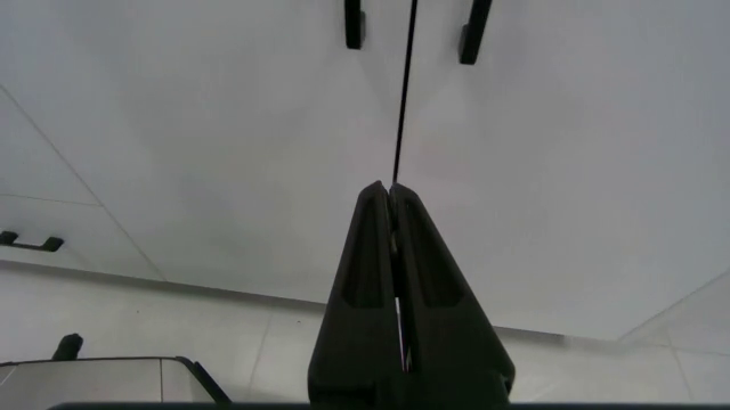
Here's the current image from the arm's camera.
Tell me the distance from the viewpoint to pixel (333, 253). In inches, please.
19.3
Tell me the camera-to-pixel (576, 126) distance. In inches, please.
11.7
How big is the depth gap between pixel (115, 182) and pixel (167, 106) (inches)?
4.3
